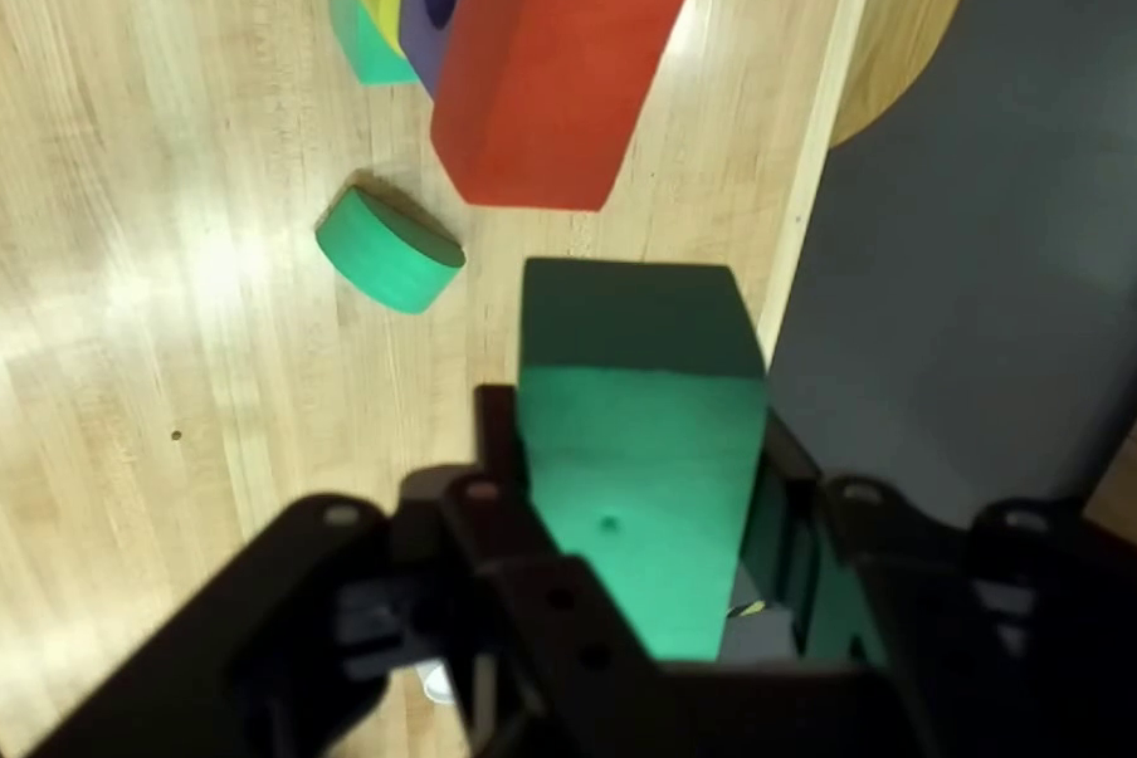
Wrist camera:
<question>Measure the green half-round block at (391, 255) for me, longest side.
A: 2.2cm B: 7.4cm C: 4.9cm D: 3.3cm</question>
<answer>B</answer>
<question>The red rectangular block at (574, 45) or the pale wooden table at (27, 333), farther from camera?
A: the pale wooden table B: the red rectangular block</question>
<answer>A</answer>
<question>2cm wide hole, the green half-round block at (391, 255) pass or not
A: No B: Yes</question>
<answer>A</answer>
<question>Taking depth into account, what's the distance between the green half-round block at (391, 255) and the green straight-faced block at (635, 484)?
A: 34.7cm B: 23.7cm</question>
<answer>A</answer>
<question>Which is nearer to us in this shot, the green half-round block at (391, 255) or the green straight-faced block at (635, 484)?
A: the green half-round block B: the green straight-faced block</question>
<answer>B</answer>
